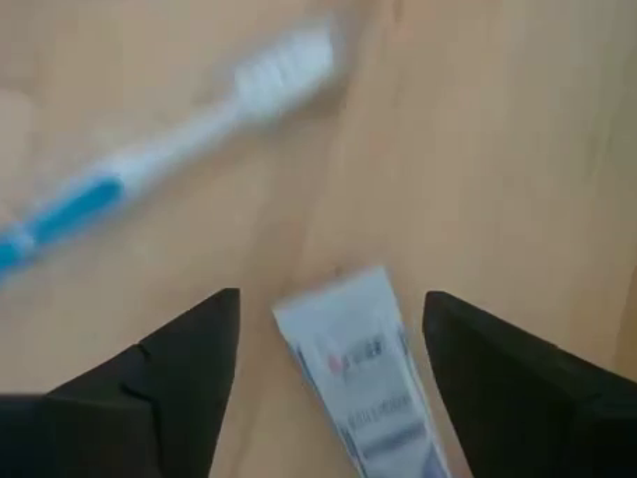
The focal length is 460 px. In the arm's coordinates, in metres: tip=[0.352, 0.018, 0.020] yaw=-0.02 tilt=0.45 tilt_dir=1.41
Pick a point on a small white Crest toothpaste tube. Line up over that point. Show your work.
Small white Crest toothpaste tube: pixel (340, 324)
Where the gripper would land: (326, 297)
Error right in the image ≈ 0.004 m
Error up in the image ≈ -0.008 m
Image right, in the arm's axes = (cos(yaw), sin(yaw)) = (cos(-0.02), sin(-0.02)) = (1.000, -0.020)
Image up, in the arm's axes = (-sin(yaw), cos(yaw)) = (0.020, 1.000)
Move = error right × image right + error up × image up = 0.004 × (1.000, -0.020) + (-0.008) × (0.020, 1.000) = (0.004, -0.008) m
Goal = tip + move = (0.352, 0.018) + (0.004, -0.008) = (0.356, 0.010) m
Length of the move = √(0.004² + (-0.008)²) = 0.009 m
Lined up before the move (within 0.02 m)? 0.009 < 0.02, so yes
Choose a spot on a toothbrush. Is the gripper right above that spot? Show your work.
Toothbrush: pixel (278, 80)
Where the gripper would land: (326, 297)
Error right in the image ≈ -0.015 m
Error up in the image ≈ 0.066 m
Image right, in the arm's axes = (cos(yaw), sin(yaw)) = (cos(-0.02), sin(-0.02)) = (1.000, -0.020)
Image up, in the arm's axes = (-sin(yaw), cos(yaw)) = (0.020, 1.000)
Move = error right × image right + error up × image up = -0.015 × (1.000, -0.020) + 0.066 × (0.020, 1.000) = (-0.014, 0.066) m
Goal = tip + move = (0.352, 0.018) + (-0.014, 0.066) = (0.338, 0.084) m
Length of the move = √((-0.014)² + 0.066²) = 0.067 m
Lined up (within 0.02 m)? 0.067 ≥ 0.02, so no
